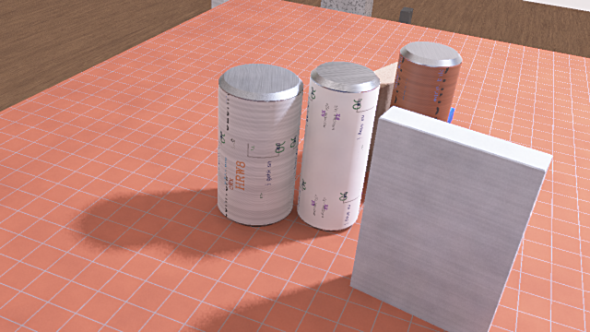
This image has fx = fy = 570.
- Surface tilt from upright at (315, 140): 0 deg
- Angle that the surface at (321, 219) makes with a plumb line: 0 deg
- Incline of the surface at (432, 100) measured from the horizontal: 90 deg
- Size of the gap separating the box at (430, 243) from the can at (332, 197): 4.7 centimeters
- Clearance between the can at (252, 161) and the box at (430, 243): 8.3 centimeters
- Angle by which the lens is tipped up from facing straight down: 59 deg
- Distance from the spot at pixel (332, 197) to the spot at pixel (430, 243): 10.7 centimeters
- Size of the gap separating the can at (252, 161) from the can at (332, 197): 0.4 centimeters
